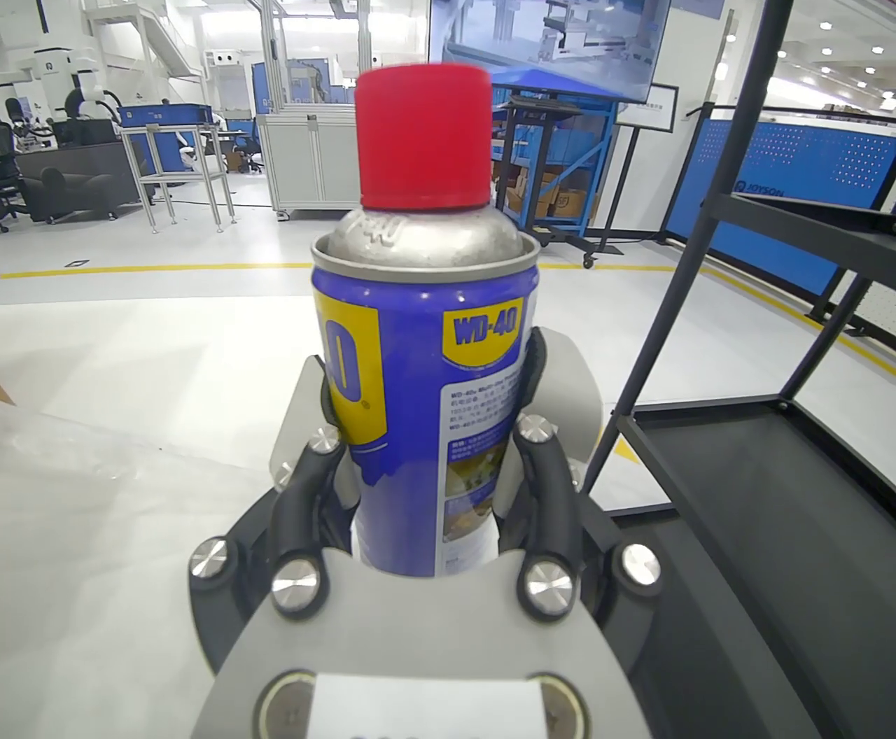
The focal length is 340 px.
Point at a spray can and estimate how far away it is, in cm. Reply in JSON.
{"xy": [424, 280], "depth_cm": 7.2}
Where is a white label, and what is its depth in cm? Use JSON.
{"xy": [350, 707], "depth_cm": 4.3}
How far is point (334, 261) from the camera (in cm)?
7.6
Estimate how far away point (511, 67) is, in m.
1.85
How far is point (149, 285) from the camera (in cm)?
208.6
